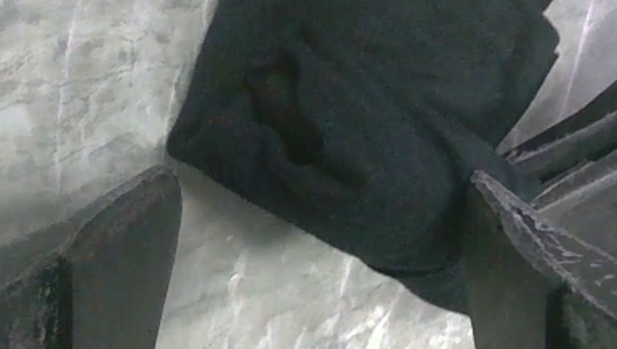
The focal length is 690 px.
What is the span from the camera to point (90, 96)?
0.468 feet

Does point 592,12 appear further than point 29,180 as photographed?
Yes

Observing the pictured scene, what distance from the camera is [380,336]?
0.701ft

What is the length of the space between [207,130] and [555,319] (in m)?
0.09

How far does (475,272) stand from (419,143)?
3.7cm

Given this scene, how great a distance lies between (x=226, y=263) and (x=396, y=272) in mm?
41

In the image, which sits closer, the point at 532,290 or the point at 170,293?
the point at 532,290

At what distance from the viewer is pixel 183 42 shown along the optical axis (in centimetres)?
15.2

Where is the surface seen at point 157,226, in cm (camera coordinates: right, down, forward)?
(-2.8, 1.0, 13.5)

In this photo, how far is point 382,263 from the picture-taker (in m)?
0.16

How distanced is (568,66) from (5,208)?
0.20 meters

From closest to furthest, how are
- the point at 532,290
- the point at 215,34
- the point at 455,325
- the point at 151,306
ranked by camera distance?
the point at 532,290 → the point at 151,306 → the point at 215,34 → the point at 455,325

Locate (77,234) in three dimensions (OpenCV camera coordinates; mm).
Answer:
(-34, 9, 105)

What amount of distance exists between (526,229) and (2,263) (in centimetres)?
7.4

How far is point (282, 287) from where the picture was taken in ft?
0.61

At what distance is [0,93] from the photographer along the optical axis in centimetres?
13.2

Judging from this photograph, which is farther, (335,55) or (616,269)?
(335,55)

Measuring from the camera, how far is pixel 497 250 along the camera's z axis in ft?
0.36

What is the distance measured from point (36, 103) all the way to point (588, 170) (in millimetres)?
127

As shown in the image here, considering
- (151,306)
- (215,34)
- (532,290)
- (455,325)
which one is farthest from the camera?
(455,325)

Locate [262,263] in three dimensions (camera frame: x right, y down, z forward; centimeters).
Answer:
(-1.1, 2.2, 18.0)

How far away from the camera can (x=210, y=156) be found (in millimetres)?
156

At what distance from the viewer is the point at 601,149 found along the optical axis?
0.576 feet
